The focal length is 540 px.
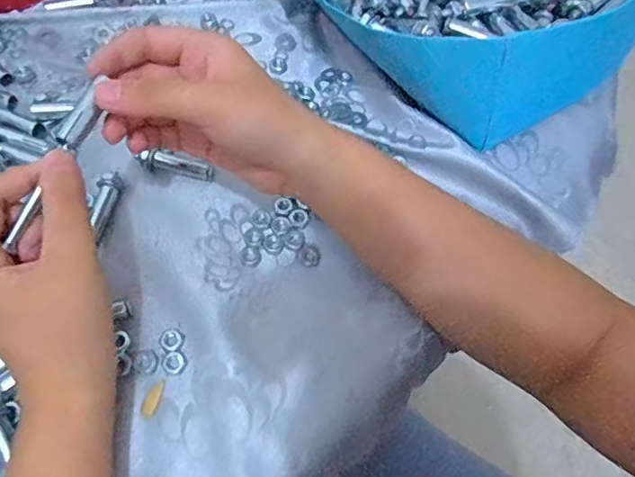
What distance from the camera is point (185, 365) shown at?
1.047 ft

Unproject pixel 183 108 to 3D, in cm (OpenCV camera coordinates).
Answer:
(-6.4, -6.3, 25.8)

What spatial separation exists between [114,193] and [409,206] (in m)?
0.20

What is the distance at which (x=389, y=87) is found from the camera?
0.42 m

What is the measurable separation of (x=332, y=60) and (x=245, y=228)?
0.17m

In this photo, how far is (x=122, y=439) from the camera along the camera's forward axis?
0.29m

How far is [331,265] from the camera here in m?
0.35

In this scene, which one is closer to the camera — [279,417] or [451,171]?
[279,417]

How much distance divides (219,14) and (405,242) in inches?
10.88

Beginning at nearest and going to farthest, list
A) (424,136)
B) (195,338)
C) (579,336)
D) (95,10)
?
(579,336)
(195,338)
(424,136)
(95,10)

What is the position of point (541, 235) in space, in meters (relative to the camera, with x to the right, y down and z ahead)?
(0.159, -0.002, 0.380)

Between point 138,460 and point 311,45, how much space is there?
0.33 meters

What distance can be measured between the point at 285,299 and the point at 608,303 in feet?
0.63

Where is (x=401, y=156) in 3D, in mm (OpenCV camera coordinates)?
(62, -61, 395)

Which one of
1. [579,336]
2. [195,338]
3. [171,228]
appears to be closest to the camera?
[579,336]

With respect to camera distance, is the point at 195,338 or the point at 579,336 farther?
the point at 195,338

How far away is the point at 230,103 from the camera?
26.5 centimetres

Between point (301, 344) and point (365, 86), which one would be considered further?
point (365, 86)

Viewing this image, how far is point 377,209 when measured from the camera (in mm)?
302

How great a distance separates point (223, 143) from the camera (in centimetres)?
27.2

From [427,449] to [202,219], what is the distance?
12.48 inches

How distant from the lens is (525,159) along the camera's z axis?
1.354 feet

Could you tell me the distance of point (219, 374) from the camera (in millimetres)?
318
